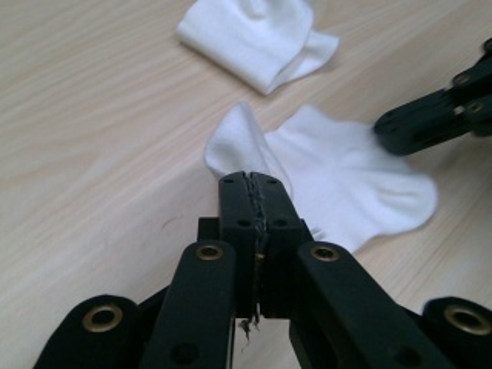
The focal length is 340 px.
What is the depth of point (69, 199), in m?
0.174
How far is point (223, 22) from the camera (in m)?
0.236
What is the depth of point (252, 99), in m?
0.221
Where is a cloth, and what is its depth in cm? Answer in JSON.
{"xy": [254, 34], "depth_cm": 23.6}
